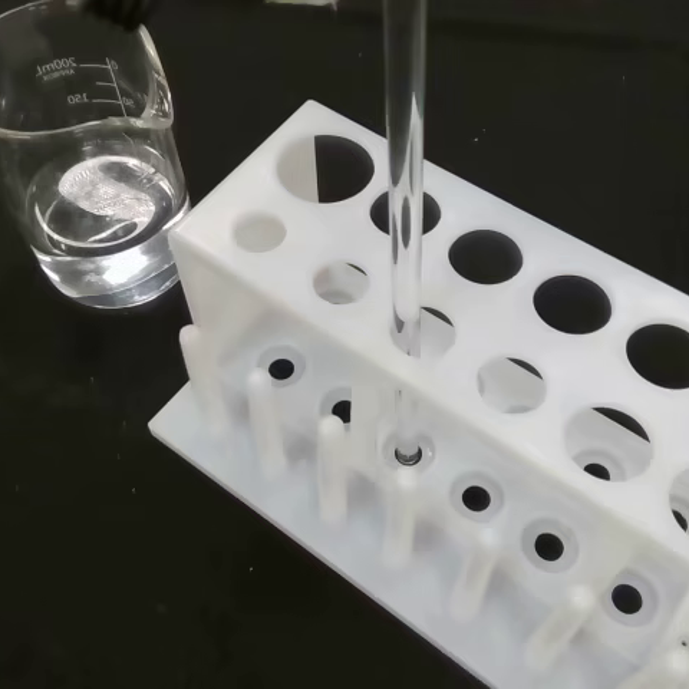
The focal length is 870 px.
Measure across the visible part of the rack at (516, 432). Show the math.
Real size ≈ 13.1 cm
Edges: (398, 616), (591, 247)
Size in pixels = √((591 − 398)² + (616 − 247)²) = 416 px
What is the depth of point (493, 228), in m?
0.261
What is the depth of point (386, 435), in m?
0.306
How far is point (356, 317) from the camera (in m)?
0.245
